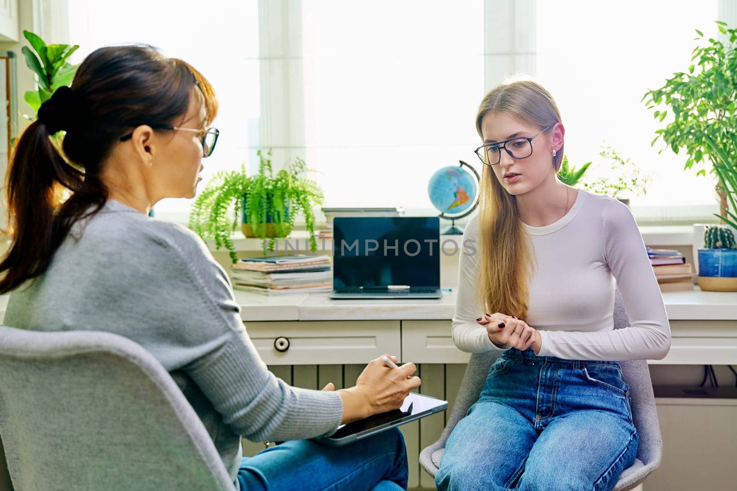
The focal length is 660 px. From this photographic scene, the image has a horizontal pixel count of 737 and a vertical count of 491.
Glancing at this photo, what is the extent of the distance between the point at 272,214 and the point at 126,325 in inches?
59.9

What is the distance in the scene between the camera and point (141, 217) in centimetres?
83

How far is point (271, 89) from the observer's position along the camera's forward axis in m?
2.49

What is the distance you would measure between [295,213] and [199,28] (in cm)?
84

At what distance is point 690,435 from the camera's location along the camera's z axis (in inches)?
78.6

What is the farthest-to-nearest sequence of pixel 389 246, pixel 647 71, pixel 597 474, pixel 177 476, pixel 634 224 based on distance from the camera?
pixel 647 71 → pixel 389 246 → pixel 634 224 → pixel 597 474 → pixel 177 476

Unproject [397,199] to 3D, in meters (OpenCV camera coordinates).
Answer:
(0.11, -0.17, 2.49)

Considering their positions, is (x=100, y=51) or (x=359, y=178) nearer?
(x=100, y=51)

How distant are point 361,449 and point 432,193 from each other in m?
1.32

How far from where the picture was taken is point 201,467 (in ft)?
2.31

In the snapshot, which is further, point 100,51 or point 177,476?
point 100,51

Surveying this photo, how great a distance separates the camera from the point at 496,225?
1532mm

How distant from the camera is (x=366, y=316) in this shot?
1783 millimetres

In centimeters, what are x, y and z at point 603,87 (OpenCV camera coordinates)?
(85, -57, 241)

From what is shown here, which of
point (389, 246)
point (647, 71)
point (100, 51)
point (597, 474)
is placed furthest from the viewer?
point (647, 71)

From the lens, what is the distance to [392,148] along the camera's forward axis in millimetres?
2486

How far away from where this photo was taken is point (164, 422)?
688 millimetres

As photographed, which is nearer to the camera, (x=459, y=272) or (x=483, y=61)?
(x=459, y=272)

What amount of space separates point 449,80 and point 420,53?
147 millimetres

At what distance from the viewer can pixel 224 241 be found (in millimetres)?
2268

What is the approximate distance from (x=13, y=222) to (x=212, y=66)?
5.68 feet

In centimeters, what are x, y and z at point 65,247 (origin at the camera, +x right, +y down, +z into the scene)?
(-37, 0, 80)

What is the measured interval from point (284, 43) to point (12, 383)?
1970 millimetres
